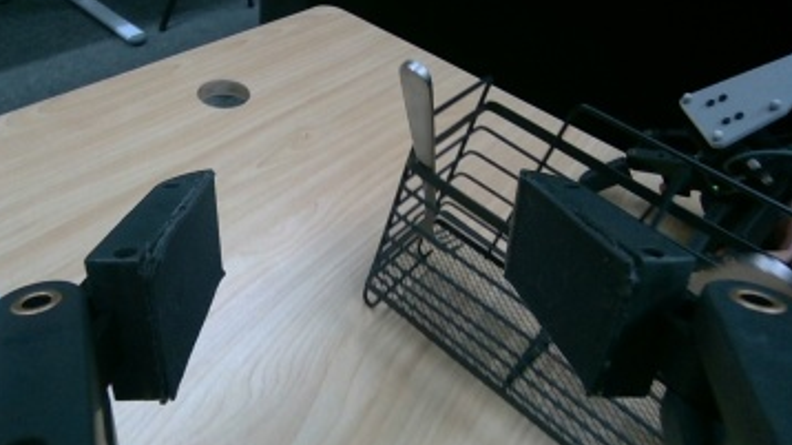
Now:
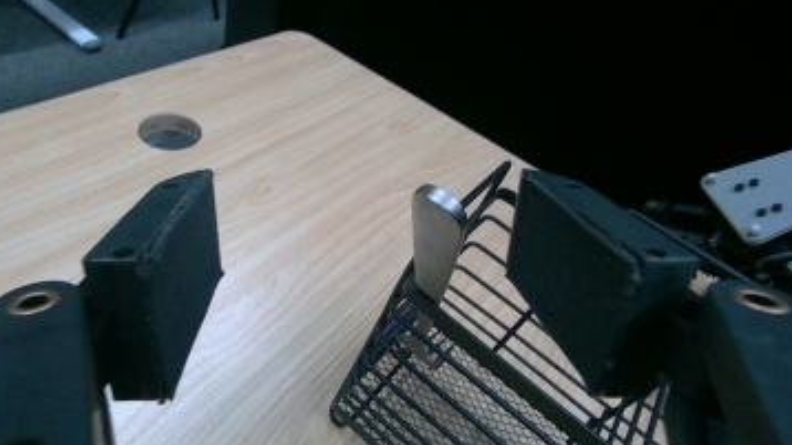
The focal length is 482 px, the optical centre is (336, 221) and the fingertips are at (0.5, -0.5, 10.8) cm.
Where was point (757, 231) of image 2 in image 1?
[720, 136]
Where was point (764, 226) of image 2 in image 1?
[725, 131]
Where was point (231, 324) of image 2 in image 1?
[282, 236]
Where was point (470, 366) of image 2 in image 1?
[478, 262]
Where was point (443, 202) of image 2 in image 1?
[418, 69]
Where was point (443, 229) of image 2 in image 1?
[420, 90]
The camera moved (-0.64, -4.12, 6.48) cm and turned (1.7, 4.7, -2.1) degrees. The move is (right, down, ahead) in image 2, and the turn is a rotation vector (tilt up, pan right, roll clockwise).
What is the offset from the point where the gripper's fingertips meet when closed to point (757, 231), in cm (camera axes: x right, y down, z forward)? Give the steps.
Same point in image 1: (720, 136)
Lens distortion: small
With the camera's turn undone = (720, 136) rotated by (-1.7, -4.7, 2.1) degrees = (660, 168)
Shift in x = 660 - 757 = -97 px
Pixels from centre = 660 - 336 = 324 px
Depth = (focal length * move right - pixels from centre * move ahead) / shift = (482 * (-0.64) - 324 * 6.48) / (-97) = (-308.48 - 2099.52) / (-97) = -2408 / (-97) = 24.8 cm
Right of the camera ~ 21.9 cm
Down from the camera ~ 0.5 cm
Offset = (right, down, depth) - fingertips = (21.9, 0.5, 24.8) - (0.5, -0.5, 10.8) = (21.4, 1.0, 14.0) cm
Between the fingers? no
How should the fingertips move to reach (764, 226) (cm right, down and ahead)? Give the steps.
Same point in image 1: (725, 131)
Lens distortion: small
With the camera's turn undone = (725, 131) rotated by (-1.7, -4.7, 2.1) degrees = (665, 163)
Shift in x = 665 - 764 = -99 px
Pixels from centre = 665 - 336 = 329 px
Depth = (focal length * move right - pixels from centre * move ahead) / shift = (482 * (-0.64) - 329 * 6.48) / (-99) = (-308.48 - 2131.92) / (-99) = -2440.4 / (-99) = 24.7 cm
Right of the camera ~ 22.2 cm
Down from the camera ~ 0.3 cm
Offset = (right, down, depth) - fingertips = (22.2, 0.3, 24.7) - (0.5, -0.5, 10.8) = (21.7, 0.8, 13.9) cm
Between the fingers? no
